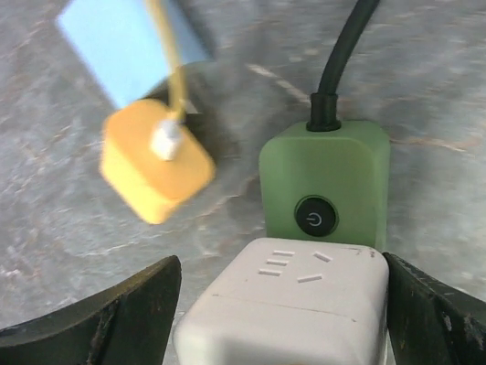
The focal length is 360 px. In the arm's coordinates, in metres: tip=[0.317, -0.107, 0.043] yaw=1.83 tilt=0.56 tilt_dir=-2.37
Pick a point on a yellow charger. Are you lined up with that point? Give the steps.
Yellow charger: at (154, 164)
Going straight down, the gripper lands at: (278, 265)
Offset right in the picture: about -0.049 m
Offset up in the picture: about 0.042 m
Picture right, in the arm's axes = (cos(yaw), sin(yaw)) = (cos(1.83), sin(1.83)) = (-0.256, 0.967)
Picture up, in the arm's axes = (-sin(yaw), cos(yaw)) = (-0.967, -0.256)
Move = offset right * picture right + offset up * picture up = -0.049 * (-0.256, 0.967) + 0.042 * (-0.967, -0.256) = (-0.028, -0.058) m
Goal = tip + move = (0.317, -0.107) + (-0.028, -0.058) = (0.289, -0.165) m
Distance to move = sqrt((-0.028)^2 + (-0.058)^2) = 0.064 m
Lined up (within 0.02 m)? 0.064 >= 0.02, so no
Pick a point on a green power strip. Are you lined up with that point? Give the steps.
Green power strip: at (323, 180)
Going straight down, the gripper lands at: (278, 265)
Offset right in the picture: about 0.018 m
Offset up in the picture: about 0.039 m
Picture right, in the arm's axes = (cos(yaw), sin(yaw)) = (cos(1.83), sin(1.83)) = (-0.256, 0.967)
Picture up, in the arm's axes = (-sin(yaw), cos(yaw)) = (-0.967, -0.256)
Move = offset right * picture right + offset up * picture up = 0.018 * (-0.256, 0.967) + 0.039 * (-0.967, -0.256) = (-0.042, 0.007) m
Goal = tip + move = (0.317, -0.107) + (-0.042, 0.007) = (0.275, -0.100) m
Distance to move = sqrt((-0.042)^2 + 0.007^2) = 0.043 m
Lined up (within 0.02 m)? 0.043 >= 0.02, so no
